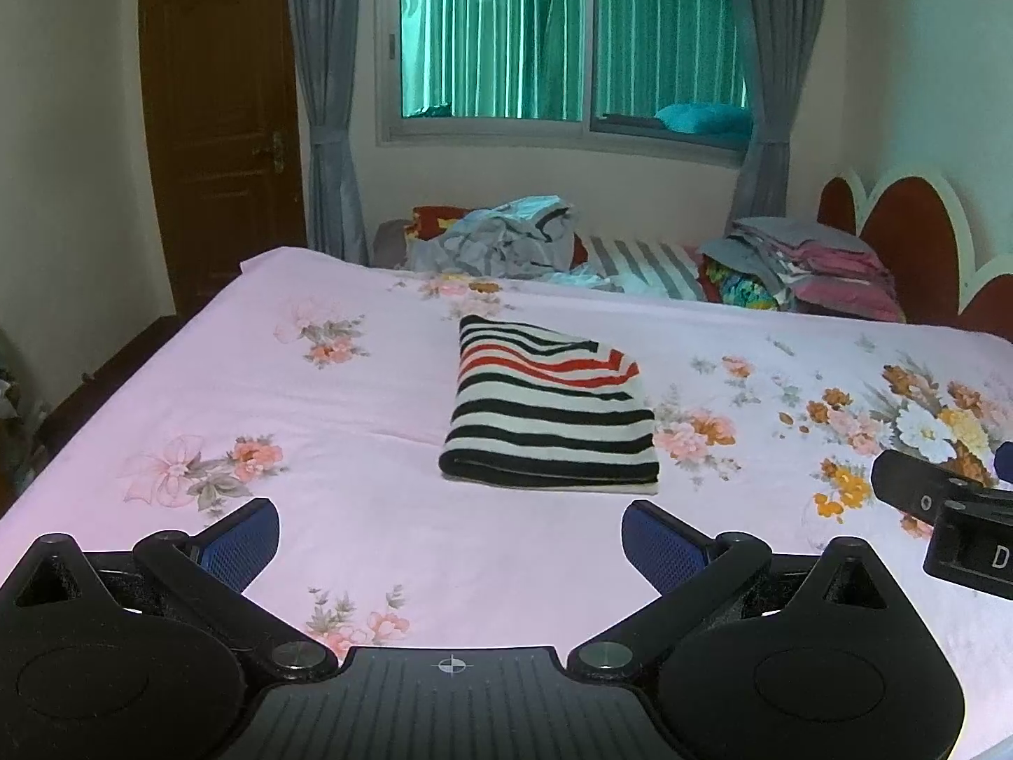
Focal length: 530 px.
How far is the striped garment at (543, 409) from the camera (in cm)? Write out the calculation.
Real size ~ 22.4 cm
Opposite edges: (455, 396), (655, 426)
Size in pixels = sqrt((655 - 455)**2 + (426 - 396)**2) = 202 px
Depth = focal length * real size / size in pixels = 530 * 22.4 / 202 = 58.8 cm
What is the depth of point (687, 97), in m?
1.901
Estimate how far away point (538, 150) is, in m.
1.947
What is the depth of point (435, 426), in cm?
56.0
